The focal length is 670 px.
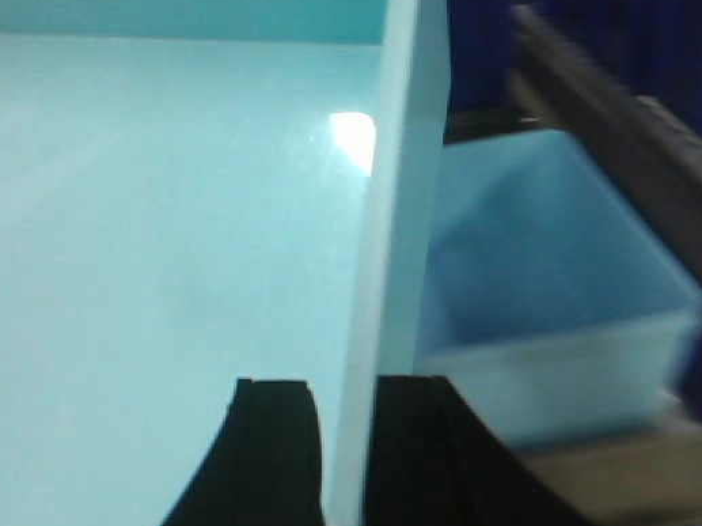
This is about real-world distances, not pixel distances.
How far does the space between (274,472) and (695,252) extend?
1.841 ft

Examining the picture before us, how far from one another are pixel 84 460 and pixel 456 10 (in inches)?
25.51

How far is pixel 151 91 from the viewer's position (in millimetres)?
227

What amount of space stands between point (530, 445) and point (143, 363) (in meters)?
0.342

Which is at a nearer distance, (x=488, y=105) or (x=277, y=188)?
(x=277, y=188)

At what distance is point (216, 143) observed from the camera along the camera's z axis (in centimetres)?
21.9

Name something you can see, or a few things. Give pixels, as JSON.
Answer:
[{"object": "dark rail", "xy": [634, 142]}]

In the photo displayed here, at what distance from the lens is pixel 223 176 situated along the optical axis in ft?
0.714

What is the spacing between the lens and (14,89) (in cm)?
23.4

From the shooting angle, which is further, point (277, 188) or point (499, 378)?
point (499, 378)

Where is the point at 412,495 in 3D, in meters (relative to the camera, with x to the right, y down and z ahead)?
(0.008, 0.030, 0.088)

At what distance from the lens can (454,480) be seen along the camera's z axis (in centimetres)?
8.7

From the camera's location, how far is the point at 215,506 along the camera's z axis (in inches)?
3.18

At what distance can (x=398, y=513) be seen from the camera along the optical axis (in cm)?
8.5

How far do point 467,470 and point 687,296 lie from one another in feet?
1.312

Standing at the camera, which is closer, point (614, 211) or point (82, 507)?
point (82, 507)

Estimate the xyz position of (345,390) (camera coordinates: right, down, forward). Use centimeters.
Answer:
(-0.1, 2.0, 10.7)

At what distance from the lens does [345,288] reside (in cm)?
21.3
